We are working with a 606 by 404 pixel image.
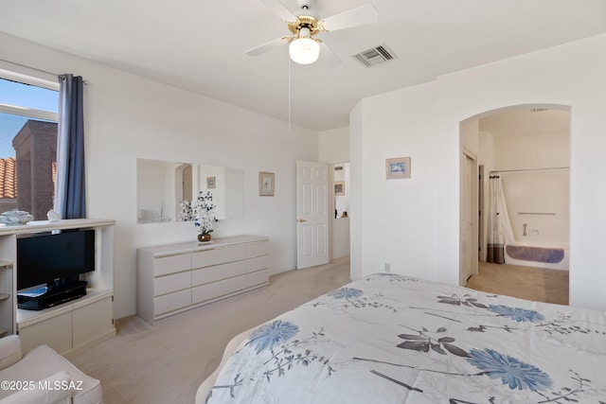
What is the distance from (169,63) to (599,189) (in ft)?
14.0

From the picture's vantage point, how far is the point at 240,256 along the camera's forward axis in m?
3.75

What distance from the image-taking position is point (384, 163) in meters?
3.82

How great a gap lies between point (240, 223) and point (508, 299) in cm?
340

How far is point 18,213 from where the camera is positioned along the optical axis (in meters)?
2.12

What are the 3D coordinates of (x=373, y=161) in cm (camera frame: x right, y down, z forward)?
(100, -57, 393)

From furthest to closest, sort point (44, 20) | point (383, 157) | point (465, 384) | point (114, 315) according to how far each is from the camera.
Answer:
point (383, 157) > point (114, 315) > point (44, 20) > point (465, 384)

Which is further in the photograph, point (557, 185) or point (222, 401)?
point (557, 185)

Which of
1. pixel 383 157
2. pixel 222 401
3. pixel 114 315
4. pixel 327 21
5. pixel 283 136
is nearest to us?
pixel 222 401

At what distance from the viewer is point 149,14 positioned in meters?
2.13

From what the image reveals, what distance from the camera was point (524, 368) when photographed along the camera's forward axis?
1064 mm

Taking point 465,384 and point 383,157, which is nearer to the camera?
point 465,384

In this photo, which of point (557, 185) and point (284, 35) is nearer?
point (284, 35)

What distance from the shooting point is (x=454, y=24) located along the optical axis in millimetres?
2279

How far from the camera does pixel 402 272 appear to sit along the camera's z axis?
3.63 m

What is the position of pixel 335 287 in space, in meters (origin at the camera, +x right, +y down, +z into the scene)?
(0.48, 1.24, 4.06)

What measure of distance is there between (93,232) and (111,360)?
45.3 inches

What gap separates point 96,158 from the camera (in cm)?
286

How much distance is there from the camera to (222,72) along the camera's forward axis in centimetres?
310

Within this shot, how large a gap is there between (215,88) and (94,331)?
292cm

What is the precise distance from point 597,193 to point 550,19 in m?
1.54

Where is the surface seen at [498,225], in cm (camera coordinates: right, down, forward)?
(386, 47, 549)

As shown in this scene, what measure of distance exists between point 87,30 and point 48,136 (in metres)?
1.10
